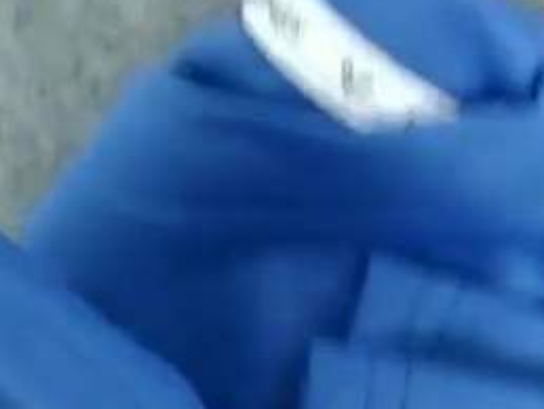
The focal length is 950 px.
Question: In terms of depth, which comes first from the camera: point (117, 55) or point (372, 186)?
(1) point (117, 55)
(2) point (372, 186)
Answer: (2) point (372, 186)

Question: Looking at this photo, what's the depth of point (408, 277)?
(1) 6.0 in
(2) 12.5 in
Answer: (1) 6.0 in

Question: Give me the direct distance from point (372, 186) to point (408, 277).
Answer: 0.7 in.

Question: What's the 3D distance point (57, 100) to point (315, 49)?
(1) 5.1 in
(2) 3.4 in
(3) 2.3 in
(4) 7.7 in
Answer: (3) 2.3 in

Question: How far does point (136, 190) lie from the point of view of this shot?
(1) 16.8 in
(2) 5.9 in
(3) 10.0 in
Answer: (2) 5.9 in

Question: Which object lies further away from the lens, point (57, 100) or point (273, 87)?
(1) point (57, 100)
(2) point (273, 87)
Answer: (1) point (57, 100)

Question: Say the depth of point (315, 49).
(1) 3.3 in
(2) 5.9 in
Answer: (2) 5.9 in

